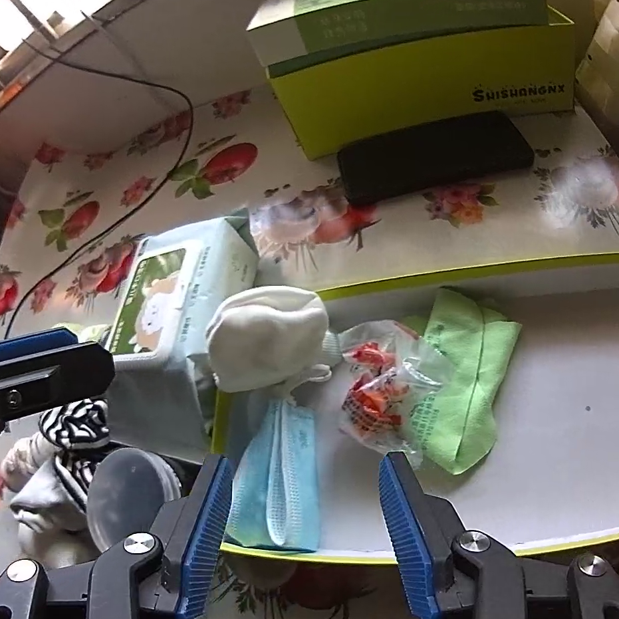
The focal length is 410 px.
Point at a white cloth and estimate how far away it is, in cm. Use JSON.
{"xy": [268, 334], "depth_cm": 20.9}
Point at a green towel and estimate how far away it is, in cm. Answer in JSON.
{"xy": [453, 423], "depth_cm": 20.5}
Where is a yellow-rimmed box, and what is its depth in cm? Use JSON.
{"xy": [604, 451], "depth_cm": 17.6}
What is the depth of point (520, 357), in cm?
21.6
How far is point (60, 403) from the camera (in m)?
0.12
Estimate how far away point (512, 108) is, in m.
0.29
